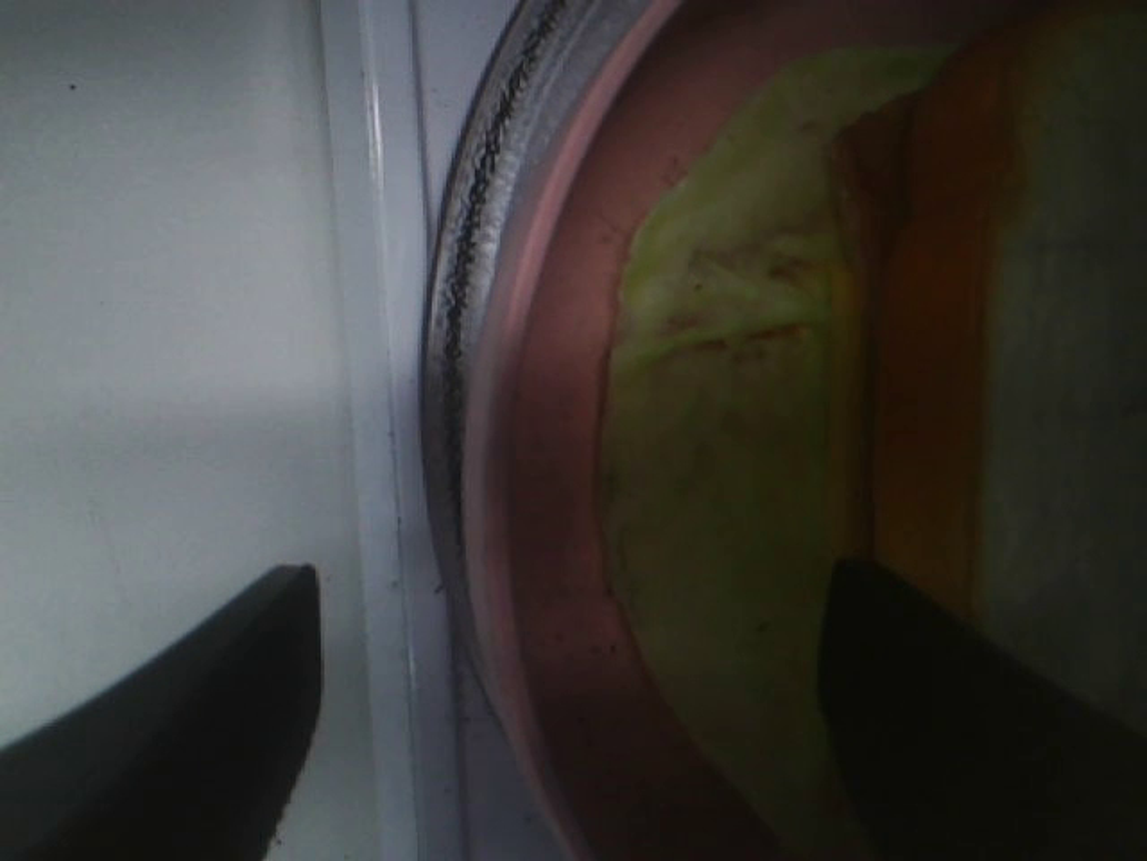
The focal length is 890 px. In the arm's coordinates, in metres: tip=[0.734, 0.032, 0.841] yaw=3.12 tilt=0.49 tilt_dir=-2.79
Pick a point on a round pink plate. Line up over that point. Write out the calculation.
Round pink plate: at (540, 540)
Where the gripper would land: (471, 544)
Offset right in the image ≈ 0.010 m
Offset up in the image ≈ 0.001 m
Image right, in the arm's axes = (cos(yaw), sin(yaw)) = (cos(3.12), sin(3.12)) = (-1.000, 0.022)
Image up, in the arm's axes = (-sin(yaw), cos(yaw)) = (-0.022, -1.000)
Move = offset right × image right + offset up × image up = 0.010 × (-1.000, 0.022) + 0.001 × (-0.022, -1.000) = (-0.010, -0.001) m
Goal = tip + move = (0.734, 0.032) + (-0.010, -0.001) = (0.724, 0.031) m
Length of the move = √((-0.010)² + (-0.001)²) = 0.010 m
Lined up before the move (within 0.02 m)? 0.010 < 0.02, so yes
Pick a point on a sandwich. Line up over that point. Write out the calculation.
Sandwich: at (753, 467)
Where the gripper would land: (471, 544)
Offset right in the image ≈ 0.047 m
Offset up in the image ≈ 0.012 m
Image right, in the arm's axes = (cos(yaw), sin(yaw)) = (cos(3.12), sin(3.12)) = (-1.000, 0.022)
Image up, in the arm's axes = (-sin(yaw), cos(yaw)) = (-0.022, -1.000)
Move = offset right × image right + offset up × image up = 0.047 × (-1.000, 0.022) + 0.012 × (-0.022, -1.000) = (-0.047, -0.011) m
Goal = tip + move = (0.734, 0.032) + (-0.047, -0.011) = (0.687, 0.021) m
Length of the move = √((-0.047)² + (-0.011)²) = 0.048 m
Lined up before the move (within 0.02 m)? 0.048 ≥ 0.02, so no
